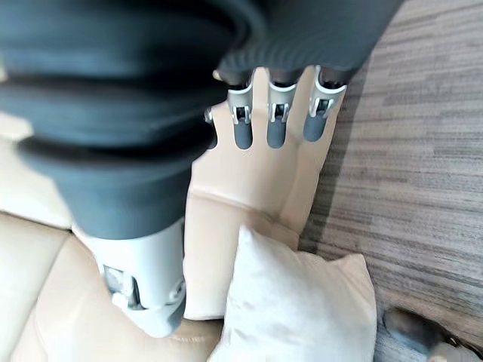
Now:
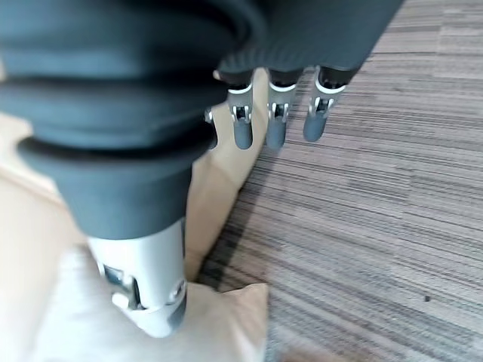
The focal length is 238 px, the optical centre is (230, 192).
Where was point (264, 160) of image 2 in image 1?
[336, 142]
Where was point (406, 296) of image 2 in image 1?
out of view
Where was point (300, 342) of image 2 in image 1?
[407, 303]
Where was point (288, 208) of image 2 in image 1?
[372, 184]
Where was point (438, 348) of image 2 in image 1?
out of view
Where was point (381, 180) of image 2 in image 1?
[472, 142]
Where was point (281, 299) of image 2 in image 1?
[380, 266]
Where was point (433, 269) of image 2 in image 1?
out of view
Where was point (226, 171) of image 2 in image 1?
[310, 158]
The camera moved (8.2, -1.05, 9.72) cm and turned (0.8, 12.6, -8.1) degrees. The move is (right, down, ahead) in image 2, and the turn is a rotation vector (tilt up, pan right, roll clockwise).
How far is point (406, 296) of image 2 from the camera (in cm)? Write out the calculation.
Match in image 1: out of view, so can't triangulate
Estimated depth ≈ 46.4 cm
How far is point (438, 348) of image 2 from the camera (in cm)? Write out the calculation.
Match in image 1: out of view, so can't triangulate
Estimated depth ≈ 41.5 cm
